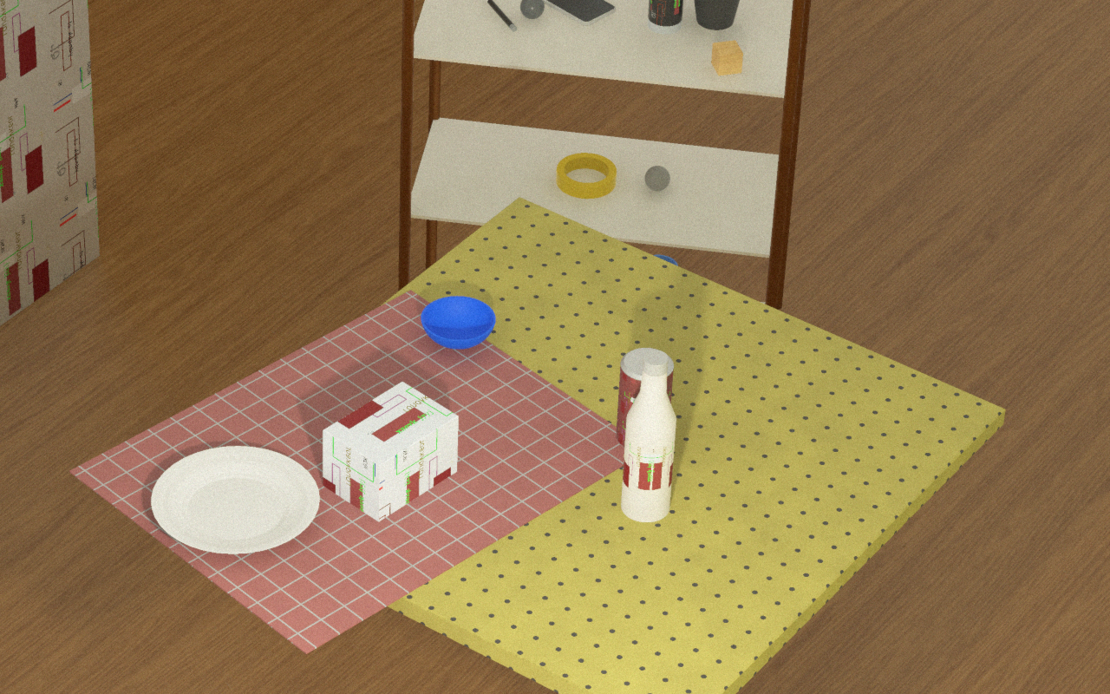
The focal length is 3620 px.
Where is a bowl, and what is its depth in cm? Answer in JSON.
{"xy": [458, 322], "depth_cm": 471.7}
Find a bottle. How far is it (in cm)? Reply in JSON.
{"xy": [649, 445], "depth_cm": 434.9}
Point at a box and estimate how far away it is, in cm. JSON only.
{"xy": [390, 451], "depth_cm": 436.8}
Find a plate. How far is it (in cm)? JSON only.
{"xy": [235, 500], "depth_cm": 441.7}
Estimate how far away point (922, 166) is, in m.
6.699
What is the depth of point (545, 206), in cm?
600.0
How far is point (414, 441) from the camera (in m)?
4.385
